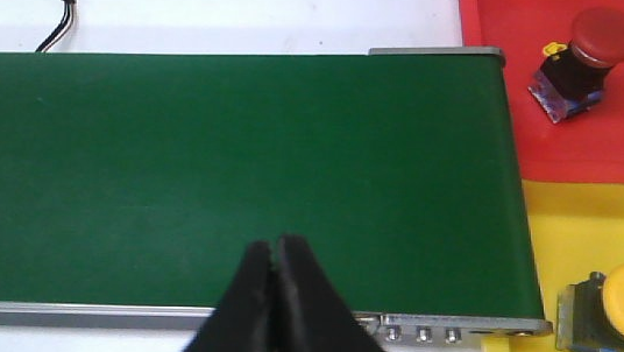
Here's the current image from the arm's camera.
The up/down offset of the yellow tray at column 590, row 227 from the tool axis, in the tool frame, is 111 mm down.
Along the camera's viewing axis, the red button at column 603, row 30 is 332 mm out.
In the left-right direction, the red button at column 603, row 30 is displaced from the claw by 185 mm right.
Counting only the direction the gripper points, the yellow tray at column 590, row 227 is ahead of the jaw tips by 215 mm.
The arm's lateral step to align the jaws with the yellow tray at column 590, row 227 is 191 mm right.
